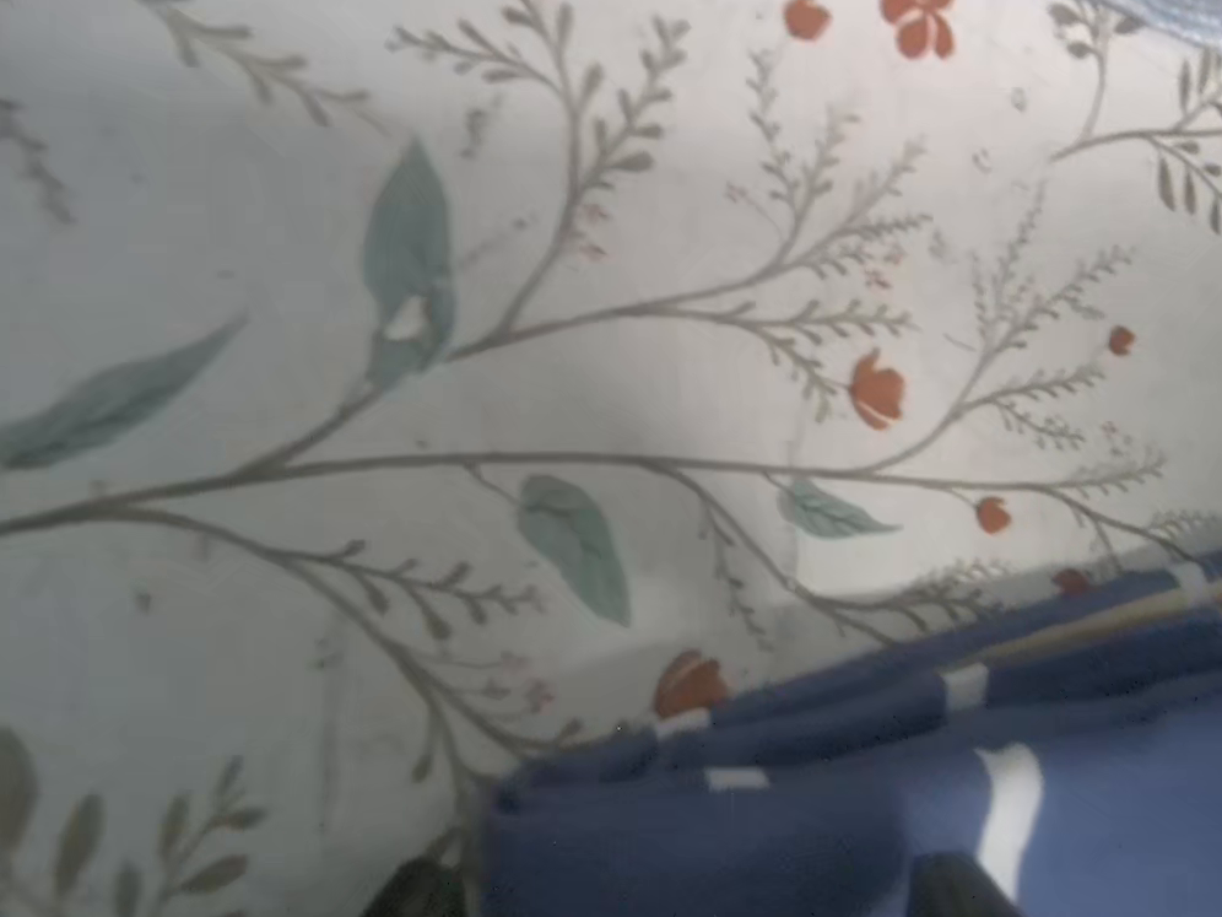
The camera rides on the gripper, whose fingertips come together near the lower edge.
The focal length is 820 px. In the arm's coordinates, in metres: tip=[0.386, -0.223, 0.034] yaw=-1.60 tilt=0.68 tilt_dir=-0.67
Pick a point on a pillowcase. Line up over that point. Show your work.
Pillowcase: at (902, 755)
Spot straight below the gripper: (613, 831)
Error right in the image ~ 0.040 m
Error up in the image ~ 0.007 m
Image right, in the arm's axes = (cos(yaw), sin(yaw)) = (cos(-1.60), sin(-1.60)) = (-0.029, -1.000)
Image up, in the arm's axes = (-sin(yaw), cos(yaw)) = (1.000, -0.029)
Move = error right * image right + error up * image up = 0.040 * (-0.029, -1.000) + 0.007 * (1.000, -0.029) = (0.006, -0.040) m
New position = tip + move = (0.386, -0.223) + (0.006, -0.040) = (0.392, -0.263) m
Distance to move = sqrt(0.006**2 + (-0.040)**2) = 0.040 m
Lined up before moving (within 0.02 m)? 0.040 >= 0.02, so no
